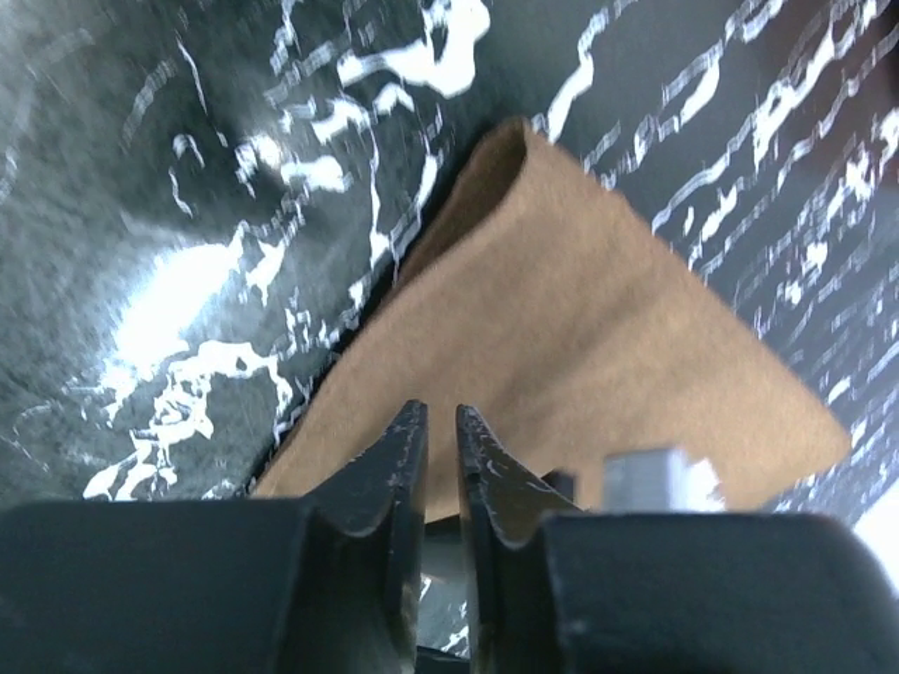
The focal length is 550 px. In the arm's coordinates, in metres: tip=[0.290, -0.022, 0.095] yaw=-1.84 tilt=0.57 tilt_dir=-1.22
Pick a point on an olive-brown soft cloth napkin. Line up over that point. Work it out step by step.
Olive-brown soft cloth napkin: pixel (513, 312)
Going straight down, the gripper lands at: (345, 288)
Offset right in the picture ≈ 0.075 m
Offset up in the picture ≈ -0.024 m
Picture right, in the arm's axes = (cos(yaw), sin(yaw)) = (cos(-1.84), sin(-1.84)) = (-0.266, -0.964)
Picture up, in the arm's axes = (-sin(yaw), cos(yaw)) = (0.964, -0.266)
Move = offset right × picture right + offset up × picture up = 0.075 × (-0.266, -0.964) + (-0.024) × (0.964, -0.266) = (-0.043, -0.066) m
Goal = tip + move = (0.290, -0.022) + (-0.043, -0.066) = (0.247, -0.088) m
Distance to move = √((-0.043)² + (-0.066)²) = 0.079 m
Lined up already (within 0.02 m)? 0.079 ≥ 0.02, so no
